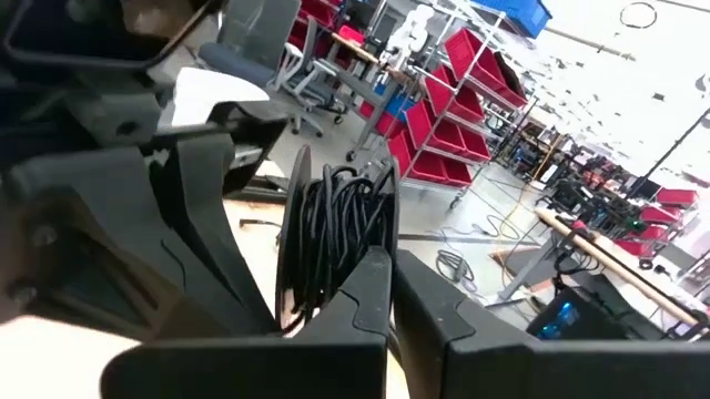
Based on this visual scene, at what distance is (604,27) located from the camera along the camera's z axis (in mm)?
3972

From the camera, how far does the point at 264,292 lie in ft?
1.695

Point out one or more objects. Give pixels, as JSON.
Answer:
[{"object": "cord", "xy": [327, 237]}]

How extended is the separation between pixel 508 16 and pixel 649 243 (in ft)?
10.914

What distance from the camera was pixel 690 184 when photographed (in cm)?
396.6

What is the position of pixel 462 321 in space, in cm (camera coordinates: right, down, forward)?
(1.9, 2.1, 6.4)

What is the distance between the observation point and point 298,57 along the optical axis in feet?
8.663

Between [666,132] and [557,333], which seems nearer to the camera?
[557,333]

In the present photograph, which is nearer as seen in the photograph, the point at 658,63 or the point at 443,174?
the point at 443,174

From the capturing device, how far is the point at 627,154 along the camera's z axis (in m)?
4.608

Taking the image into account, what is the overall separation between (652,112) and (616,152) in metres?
0.607

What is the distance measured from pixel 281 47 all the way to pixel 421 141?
1.373 meters

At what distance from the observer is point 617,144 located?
4645 millimetres

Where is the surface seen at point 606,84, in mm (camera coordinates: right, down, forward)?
(3120, -1460, 4450)

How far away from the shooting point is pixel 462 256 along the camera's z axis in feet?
10.070

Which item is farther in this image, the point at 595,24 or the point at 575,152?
the point at 575,152

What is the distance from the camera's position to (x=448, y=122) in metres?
3.258

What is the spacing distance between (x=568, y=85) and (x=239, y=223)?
5.258 meters
